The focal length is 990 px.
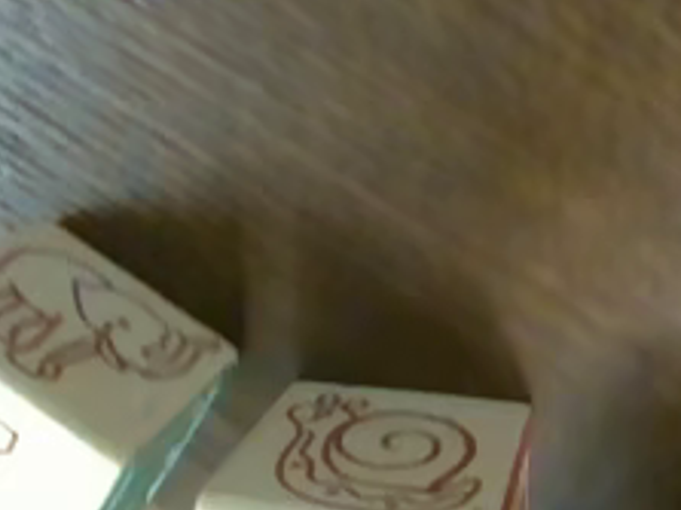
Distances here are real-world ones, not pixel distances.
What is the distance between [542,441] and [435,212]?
1.23 inches

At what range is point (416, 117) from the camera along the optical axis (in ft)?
0.370

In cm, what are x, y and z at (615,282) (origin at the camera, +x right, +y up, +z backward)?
(3.2, -0.3, -11.1)

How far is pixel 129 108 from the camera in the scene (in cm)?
12.3

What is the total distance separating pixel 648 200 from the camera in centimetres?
10.7

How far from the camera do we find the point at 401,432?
112mm

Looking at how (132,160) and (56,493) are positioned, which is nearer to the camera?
(56,493)

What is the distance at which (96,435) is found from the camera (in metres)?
0.103

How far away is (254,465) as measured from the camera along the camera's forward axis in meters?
0.106

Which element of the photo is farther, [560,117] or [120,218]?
[120,218]

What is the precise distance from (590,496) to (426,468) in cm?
2.8

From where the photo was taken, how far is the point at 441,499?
0.319ft

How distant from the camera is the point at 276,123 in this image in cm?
11.8

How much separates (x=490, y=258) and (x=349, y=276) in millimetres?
18

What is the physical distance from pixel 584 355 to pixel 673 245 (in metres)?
0.017

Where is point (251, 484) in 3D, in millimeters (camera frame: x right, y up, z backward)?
(-9, -23, -102)

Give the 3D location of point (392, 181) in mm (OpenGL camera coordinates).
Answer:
(6, 9, -116)

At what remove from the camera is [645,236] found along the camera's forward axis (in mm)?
109

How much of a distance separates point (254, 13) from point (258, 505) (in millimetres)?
55
